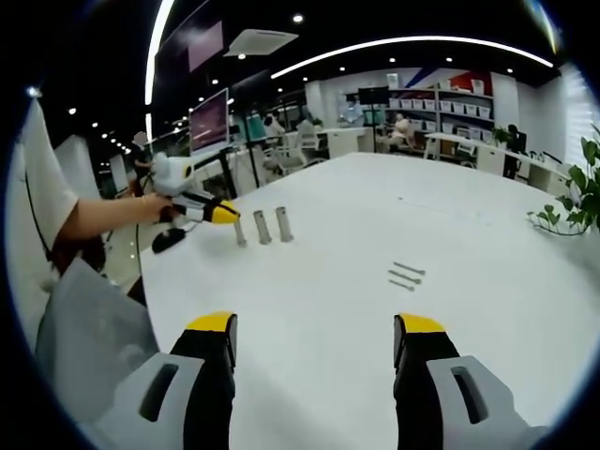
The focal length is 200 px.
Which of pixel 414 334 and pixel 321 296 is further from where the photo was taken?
pixel 321 296

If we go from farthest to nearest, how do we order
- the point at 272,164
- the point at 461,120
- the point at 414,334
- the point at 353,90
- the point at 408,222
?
the point at 353,90 → the point at 461,120 → the point at 272,164 → the point at 408,222 → the point at 414,334

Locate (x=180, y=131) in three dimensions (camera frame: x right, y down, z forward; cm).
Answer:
(-363.8, -275.7, 424.1)

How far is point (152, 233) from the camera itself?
242.1cm

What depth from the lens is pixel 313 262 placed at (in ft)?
1.025

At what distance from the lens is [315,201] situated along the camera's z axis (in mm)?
528

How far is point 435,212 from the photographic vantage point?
39.4 cm

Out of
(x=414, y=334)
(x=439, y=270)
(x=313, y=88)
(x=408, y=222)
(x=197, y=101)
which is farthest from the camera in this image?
(x=313, y=88)

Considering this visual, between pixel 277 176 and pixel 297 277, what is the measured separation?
2.612m

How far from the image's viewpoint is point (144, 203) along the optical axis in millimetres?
279

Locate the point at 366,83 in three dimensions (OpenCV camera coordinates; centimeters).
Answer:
(163.7, -420.7, 445.1)

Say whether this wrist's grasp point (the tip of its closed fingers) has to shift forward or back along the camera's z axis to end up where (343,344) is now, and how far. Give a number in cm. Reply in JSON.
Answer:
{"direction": "forward", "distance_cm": 6.0}

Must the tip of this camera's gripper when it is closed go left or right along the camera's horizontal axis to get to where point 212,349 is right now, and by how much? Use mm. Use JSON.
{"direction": "left", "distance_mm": 62}

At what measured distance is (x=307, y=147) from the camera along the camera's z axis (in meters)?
3.812

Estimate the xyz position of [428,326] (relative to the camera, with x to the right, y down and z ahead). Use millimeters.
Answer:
(88, 72, 114)

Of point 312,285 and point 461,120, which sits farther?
point 461,120

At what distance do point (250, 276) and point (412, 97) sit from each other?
5.612 m

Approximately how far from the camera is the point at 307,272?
29.6 centimetres

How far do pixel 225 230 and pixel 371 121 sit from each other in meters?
3.996

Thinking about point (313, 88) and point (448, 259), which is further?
point (313, 88)

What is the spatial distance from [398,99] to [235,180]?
15.526ft

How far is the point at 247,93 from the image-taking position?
5.161ft

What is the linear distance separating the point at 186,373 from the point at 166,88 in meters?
5.471

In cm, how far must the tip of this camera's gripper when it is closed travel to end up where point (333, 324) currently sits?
10.1

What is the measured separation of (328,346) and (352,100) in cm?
597.0

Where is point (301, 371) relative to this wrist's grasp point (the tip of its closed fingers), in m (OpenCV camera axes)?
(-0.012, 0.082, 0.038)

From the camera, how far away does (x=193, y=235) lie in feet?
1.499
